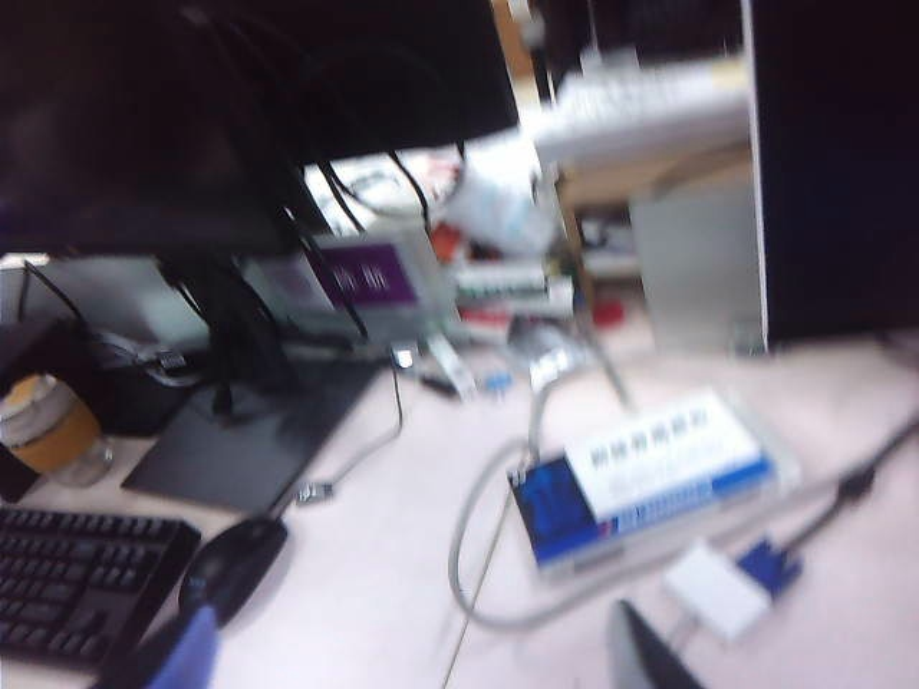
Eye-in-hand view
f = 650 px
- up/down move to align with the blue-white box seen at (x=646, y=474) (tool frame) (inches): down: 10.0
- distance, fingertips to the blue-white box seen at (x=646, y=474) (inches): 17.3
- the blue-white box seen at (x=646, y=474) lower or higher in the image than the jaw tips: higher
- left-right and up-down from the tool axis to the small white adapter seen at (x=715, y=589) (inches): right: 6.6; down: 10.6
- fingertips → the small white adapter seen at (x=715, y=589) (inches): 15.6
